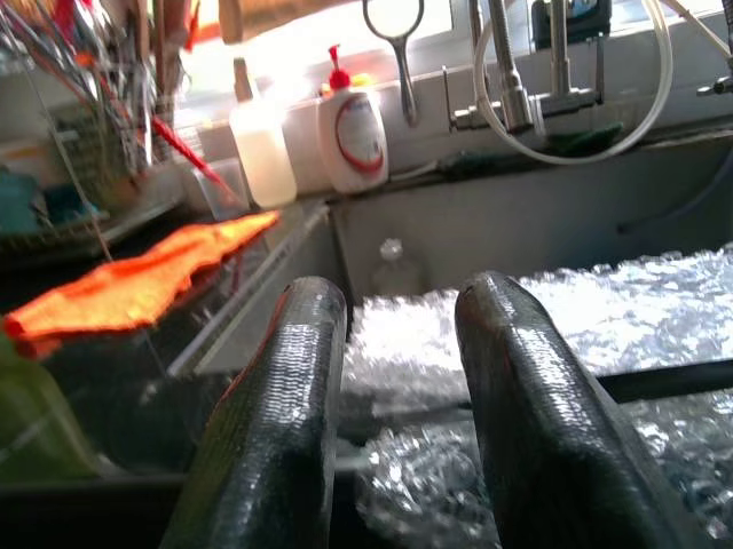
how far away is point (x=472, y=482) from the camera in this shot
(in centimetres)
14.4 cm
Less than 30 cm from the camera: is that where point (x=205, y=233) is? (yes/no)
no
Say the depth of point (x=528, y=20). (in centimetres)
57.7 cm
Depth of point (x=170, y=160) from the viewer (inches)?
23.9 in
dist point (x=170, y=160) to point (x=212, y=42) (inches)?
7.4 in
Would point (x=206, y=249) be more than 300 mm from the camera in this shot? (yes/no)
yes
